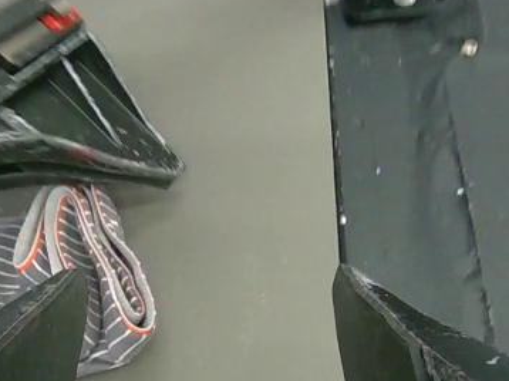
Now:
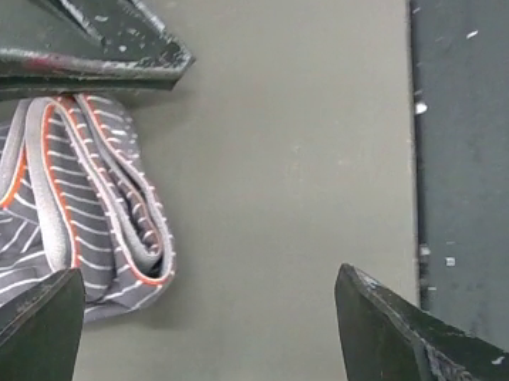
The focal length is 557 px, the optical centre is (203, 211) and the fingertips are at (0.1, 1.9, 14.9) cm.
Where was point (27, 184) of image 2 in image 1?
[43, 253]
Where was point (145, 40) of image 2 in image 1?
[152, 149]
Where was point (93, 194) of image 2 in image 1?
[93, 264]
